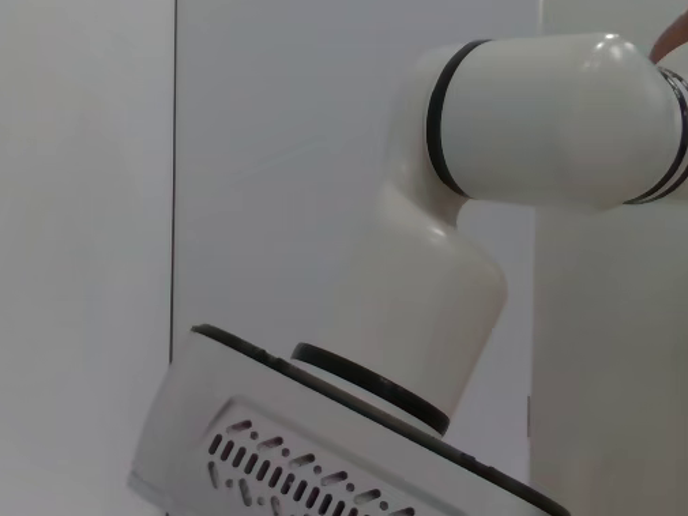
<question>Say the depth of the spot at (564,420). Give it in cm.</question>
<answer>~189.9 centimeters</answer>
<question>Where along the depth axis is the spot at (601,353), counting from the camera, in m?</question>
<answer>~1.908 meters</answer>
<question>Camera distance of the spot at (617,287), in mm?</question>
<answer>~1909 millimeters</answer>
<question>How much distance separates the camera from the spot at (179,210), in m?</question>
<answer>~0.927 meters</answer>
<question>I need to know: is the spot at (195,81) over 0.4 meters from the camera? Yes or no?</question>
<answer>Yes</answer>
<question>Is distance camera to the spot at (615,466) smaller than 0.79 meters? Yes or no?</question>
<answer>No</answer>
